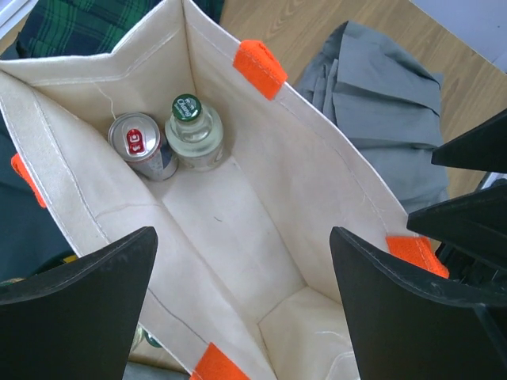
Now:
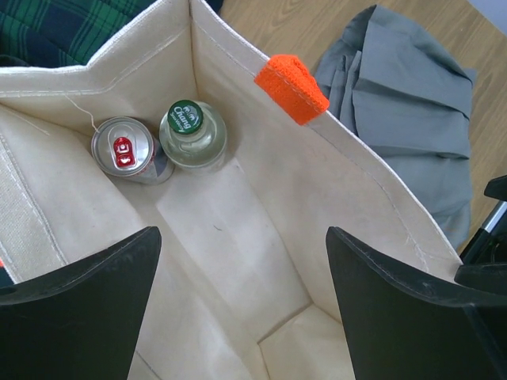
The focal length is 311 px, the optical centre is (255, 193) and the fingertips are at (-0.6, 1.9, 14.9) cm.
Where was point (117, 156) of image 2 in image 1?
[129, 144]
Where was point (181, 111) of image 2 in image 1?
[183, 102]
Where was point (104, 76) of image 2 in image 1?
[122, 64]
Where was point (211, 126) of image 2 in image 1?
[209, 118]
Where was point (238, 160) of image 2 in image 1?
[234, 157]
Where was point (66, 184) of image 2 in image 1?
[92, 157]
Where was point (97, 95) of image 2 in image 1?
[117, 82]
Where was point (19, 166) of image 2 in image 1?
[56, 136]
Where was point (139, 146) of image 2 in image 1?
[148, 136]
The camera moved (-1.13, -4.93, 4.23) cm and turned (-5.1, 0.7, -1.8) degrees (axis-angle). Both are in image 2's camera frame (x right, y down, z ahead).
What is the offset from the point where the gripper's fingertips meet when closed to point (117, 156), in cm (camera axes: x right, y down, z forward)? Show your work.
Same point in image 1: (129, 144)
Lens distortion: small
With the camera's turn undone = (129, 144) rotated by (5.1, -0.7, 1.8) degrees = (124, 111)
Parallax in y = 111 - 156 = -45 px
Pixels from centre = 111 - 193 = -82 px
Depth = (focal length * move down - pixels from centre * move ahead) / parallax = (311 * (-4.93) - (-82) * 4.23) / (-45) = (-1533.23 - (-346.86)) / (-45) = -1186.37 / (-45) = 26.4 cm
Right of the camera = (x - centre x) * depth / focal length = (117 - 255) * 26.4 / 311 = -11.7 cm
Down from the camera = (y - centre y) * depth / focal length = (156 - 193) * 26.4 / 311 = -3.1 cm
Offset = (right, down, depth) - fingertips = (-11.7, -3.1, 26.4) - (-0.6, 1.9, 14.9) = (-11.1, -5.0, 11.5) cm
Would closing now pinch that exact spot? no
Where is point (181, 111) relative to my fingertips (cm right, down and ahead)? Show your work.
Same point in image 1: (183, 102)
Lens distortion: small
With the camera's turn undone = (183, 102) rotated by (5.1, -0.7, 1.8) degrees = (180, 68)
Parallax in y = 68 - 111 = -43 px
Pixels from centre = 68 - 193 = -125 px
Depth = (focal length * move down - pixels from centre * move ahead) / parallax = (311 * (-4.93) - (-125) * 4.23) / (-43) = (-1533.23 - (-528.75)) / (-43) = -1004.48 / (-43) = 23.4 cm
Right of the camera = (x - centre x) * depth / focal length = (181 - 255) * 23.4 / 311 = -5.6 cm
Down from the camera = (y - centre y) * depth / focal length = (111 - 193) * 23.4 / 311 = -6.2 cm
Offset = (right, down, depth) - fingertips = (-5.6, -6.2, 23.4) - (-0.6, 1.9, 14.9) = (-5.0, -8.1, 8.5) cm
Would closing now pinch that exact spot? no
